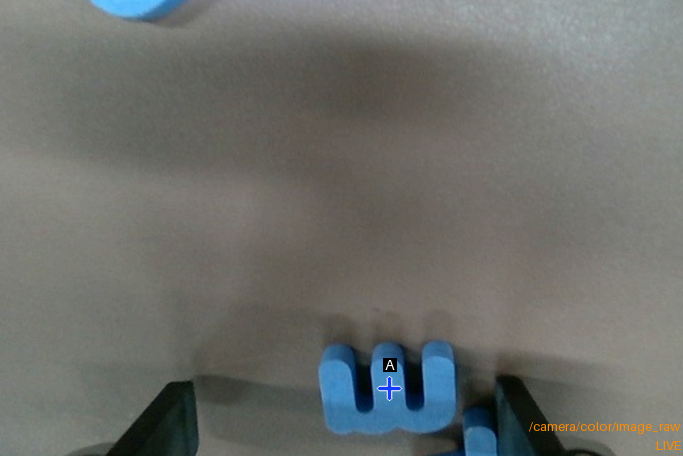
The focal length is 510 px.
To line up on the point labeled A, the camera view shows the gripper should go up.
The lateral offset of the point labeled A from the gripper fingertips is 0.5 inches to the right.
